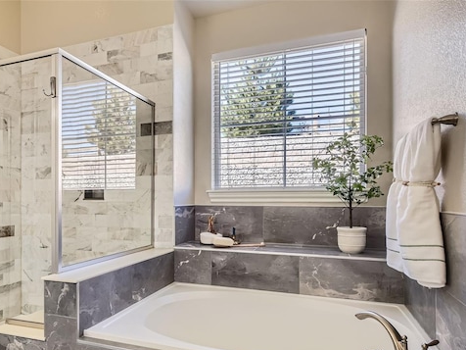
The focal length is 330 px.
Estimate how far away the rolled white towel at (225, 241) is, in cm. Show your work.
Opposite edges: (212, 241), (235, 242)
Real size ≈ 16.8 cm
Size in the image = √((235 - 212)² + (242 - 241)²) = 23 px
Distance = focal length · real size / size in the image = 330 · 16.8 / 23 = 241.0 cm
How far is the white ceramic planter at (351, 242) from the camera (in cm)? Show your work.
Opposite edges: (337, 239), (366, 239)
Real size ≈ 18.9 cm
Size in the image = 366 - 337 = 29 px
Distance = focal length · real size / size in the image = 330 · 18.9 / 29 = 215.1 cm
